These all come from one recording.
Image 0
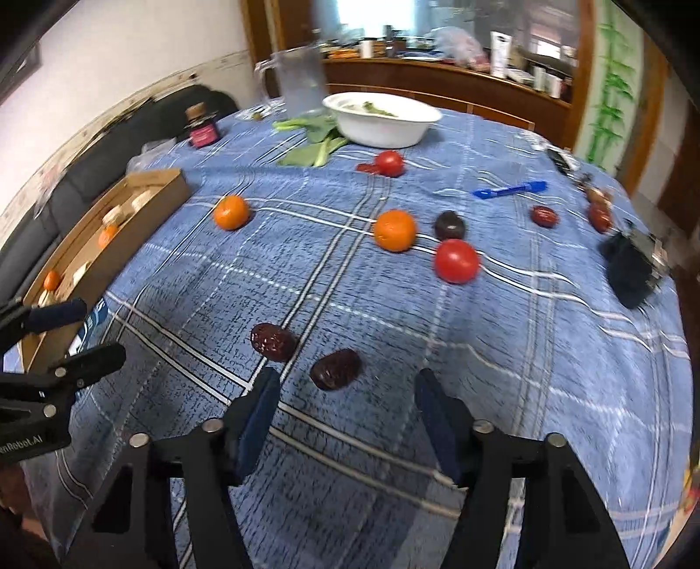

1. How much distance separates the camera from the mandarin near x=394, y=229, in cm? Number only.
17.7
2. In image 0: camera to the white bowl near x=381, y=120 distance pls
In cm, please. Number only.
24.4
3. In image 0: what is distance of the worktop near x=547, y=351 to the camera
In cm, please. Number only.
13.5
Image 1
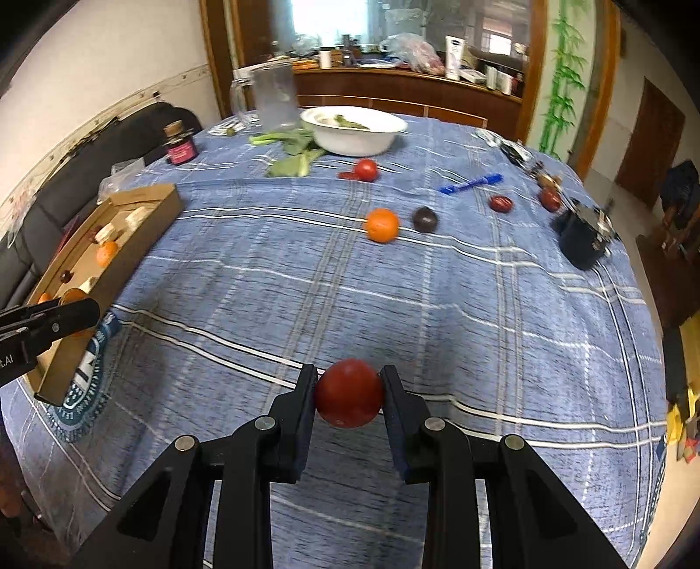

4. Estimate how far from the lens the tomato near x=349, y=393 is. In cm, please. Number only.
9.8
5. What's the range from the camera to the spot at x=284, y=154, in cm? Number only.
36.5
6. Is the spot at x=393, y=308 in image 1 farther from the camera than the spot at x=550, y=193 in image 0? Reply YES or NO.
NO
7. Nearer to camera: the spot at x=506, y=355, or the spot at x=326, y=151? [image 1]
spot at x=506, y=355
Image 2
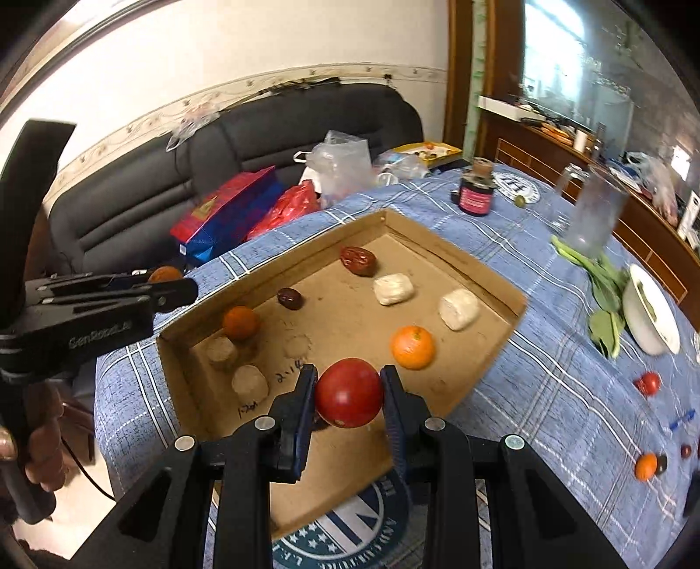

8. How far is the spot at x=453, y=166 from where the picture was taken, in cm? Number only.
99.2
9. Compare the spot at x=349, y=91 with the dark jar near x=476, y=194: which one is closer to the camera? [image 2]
dark jar near x=476, y=194
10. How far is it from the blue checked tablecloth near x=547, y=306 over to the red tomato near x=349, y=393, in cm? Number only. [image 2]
27.5
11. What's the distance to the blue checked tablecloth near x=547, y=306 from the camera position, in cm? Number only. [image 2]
24.5
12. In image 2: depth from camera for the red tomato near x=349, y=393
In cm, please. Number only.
9.8
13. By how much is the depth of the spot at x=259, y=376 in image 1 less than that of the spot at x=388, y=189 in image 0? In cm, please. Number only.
6.4
